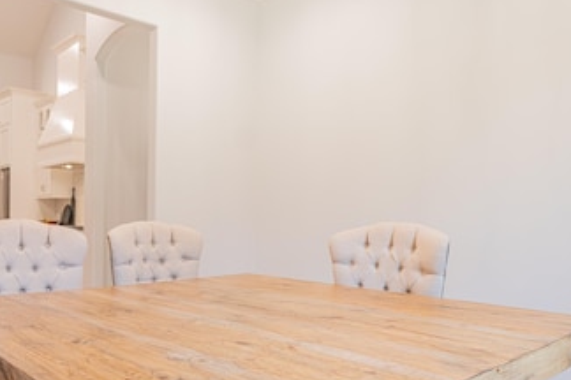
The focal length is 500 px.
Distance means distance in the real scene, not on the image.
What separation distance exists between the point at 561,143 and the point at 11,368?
8.05ft

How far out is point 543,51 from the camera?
2554 millimetres

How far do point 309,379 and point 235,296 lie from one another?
864 mm

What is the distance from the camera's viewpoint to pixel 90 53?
4.24 meters

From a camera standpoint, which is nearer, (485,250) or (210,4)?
(485,250)

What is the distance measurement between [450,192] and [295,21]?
172 cm

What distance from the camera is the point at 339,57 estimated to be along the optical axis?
11.1 ft

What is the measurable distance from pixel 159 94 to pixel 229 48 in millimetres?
767

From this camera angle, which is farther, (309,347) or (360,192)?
(360,192)

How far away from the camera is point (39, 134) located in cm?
606

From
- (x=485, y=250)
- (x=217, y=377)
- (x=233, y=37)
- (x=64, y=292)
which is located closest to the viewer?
(x=217, y=377)

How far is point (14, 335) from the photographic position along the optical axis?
985mm

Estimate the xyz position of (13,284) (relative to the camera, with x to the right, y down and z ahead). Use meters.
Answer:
(-1.00, 0.35, 1.69)

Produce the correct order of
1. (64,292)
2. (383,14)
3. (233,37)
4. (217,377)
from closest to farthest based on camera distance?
1. (217,377)
2. (64,292)
3. (383,14)
4. (233,37)

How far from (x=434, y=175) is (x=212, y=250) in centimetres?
161

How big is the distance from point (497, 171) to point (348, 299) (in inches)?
54.4

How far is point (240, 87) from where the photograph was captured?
3.84m

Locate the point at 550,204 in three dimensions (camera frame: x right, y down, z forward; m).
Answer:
(1.21, 0.08, 2.48)

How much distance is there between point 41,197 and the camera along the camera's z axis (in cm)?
576

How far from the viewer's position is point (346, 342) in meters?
1.07

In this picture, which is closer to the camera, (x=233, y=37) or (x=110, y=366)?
(x=110, y=366)

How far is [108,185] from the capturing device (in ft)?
13.7

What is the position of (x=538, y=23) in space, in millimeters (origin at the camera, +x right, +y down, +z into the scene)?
(1178, -783, 2580)
